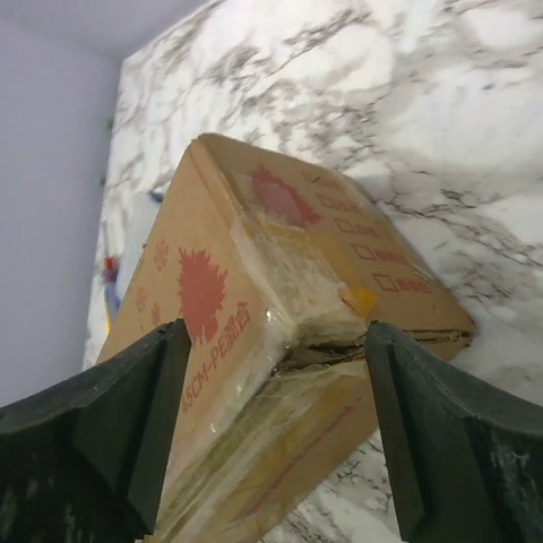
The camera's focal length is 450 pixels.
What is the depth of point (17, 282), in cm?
76.4
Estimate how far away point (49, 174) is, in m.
0.765
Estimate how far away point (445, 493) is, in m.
0.077
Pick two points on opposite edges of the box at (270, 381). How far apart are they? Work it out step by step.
Physical span ≈ 18.2 cm
Edges: (145, 248), (343, 459)
Apparent span = √((343 − 145)² + (459 − 248)²) = 289 px
